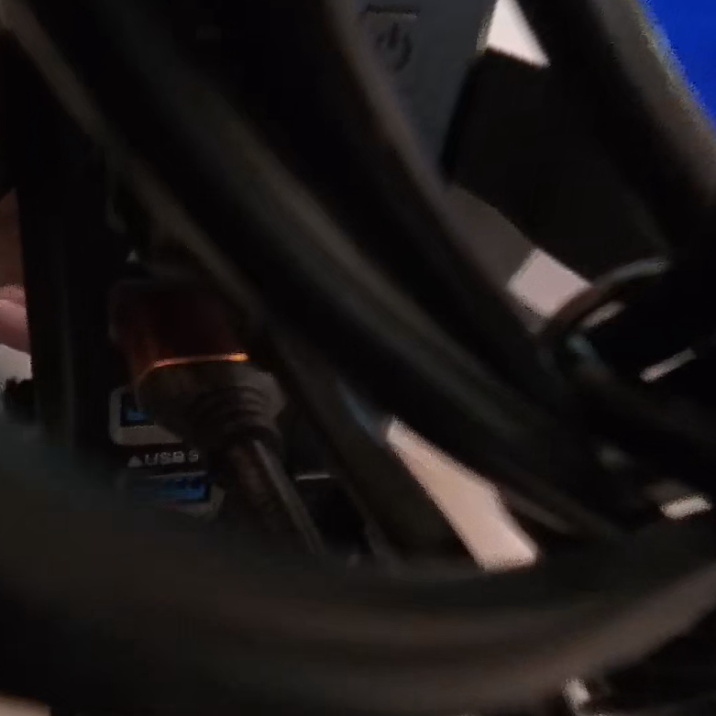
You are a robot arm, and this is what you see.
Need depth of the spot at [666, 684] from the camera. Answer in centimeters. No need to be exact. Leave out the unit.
6
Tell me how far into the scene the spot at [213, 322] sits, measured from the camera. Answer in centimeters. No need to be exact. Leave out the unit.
9
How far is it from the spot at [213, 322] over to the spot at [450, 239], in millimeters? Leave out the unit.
47
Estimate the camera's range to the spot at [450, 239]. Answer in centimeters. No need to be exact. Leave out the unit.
5
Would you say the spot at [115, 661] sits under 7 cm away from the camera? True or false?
true
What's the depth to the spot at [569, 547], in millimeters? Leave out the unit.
52
